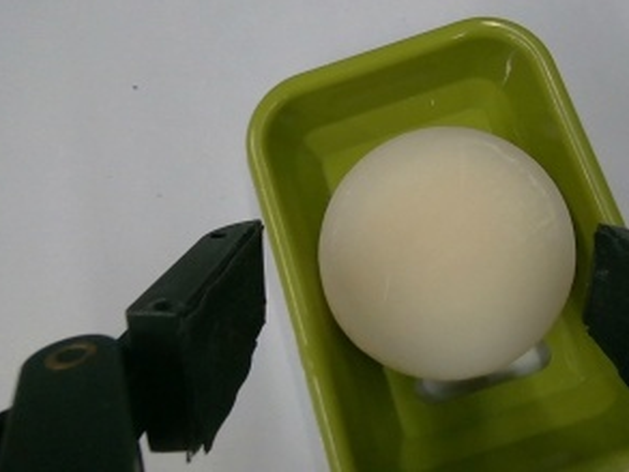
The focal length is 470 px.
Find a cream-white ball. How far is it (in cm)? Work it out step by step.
Position in the image: (447, 249)
Edge pixels: (323, 288), (572, 224)
Size in pixels = sqrt((572 - 323)**2 + (288 - 224)**2) = 257 px
Physical size ~ 6.7 cm
Depth = focal length * physical size / size in pixels = 470 * 6.7 / 257 = 12.3 cm
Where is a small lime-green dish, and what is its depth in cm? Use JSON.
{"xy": [398, 95], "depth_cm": 14.8}
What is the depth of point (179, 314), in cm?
6.3
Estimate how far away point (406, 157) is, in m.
0.124
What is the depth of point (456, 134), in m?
0.125
